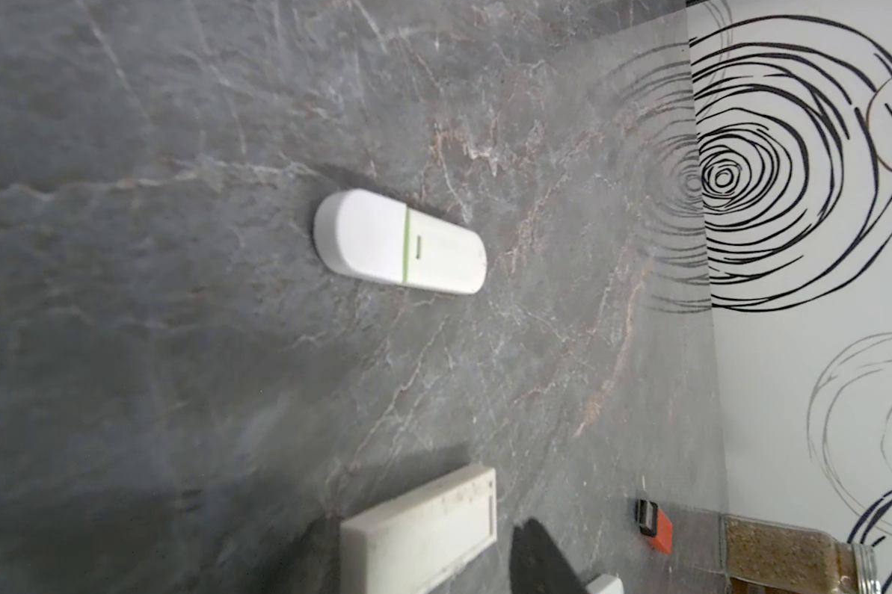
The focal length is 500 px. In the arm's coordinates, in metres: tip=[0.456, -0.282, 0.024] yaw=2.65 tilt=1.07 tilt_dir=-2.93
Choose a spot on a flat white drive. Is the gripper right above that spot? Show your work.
Flat white drive: at (419, 545)
Where the gripper would land: (384, 529)
Offset right in the picture ~ 0.012 m
Offset up in the picture ~ -0.006 m
Picture right, in the arm's axes = (cos(yaw), sin(yaw)) = (cos(2.65), sin(2.65)) = (-0.882, 0.472)
Picture up, in the arm's axes = (-sin(yaw), cos(yaw)) = (-0.472, -0.882)
Move = offset right * picture right + offset up * picture up = 0.012 * (-0.882, 0.472) + (-0.006) * (-0.472, -0.882) = (-0.008, 0.011) m
Target = tip + move = (0.456, -0.282) + (-0.008, 0.011) = (0.448, -0.271) m
Length of the move = sqrt((-0.008)**2 + 0.011**2) = 0.014 m
Lined up (within 0.02 m)? 0.014 < 0.02, so yes
